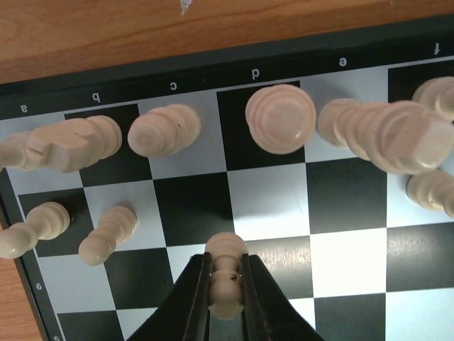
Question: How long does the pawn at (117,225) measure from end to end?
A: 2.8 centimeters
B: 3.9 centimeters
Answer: A

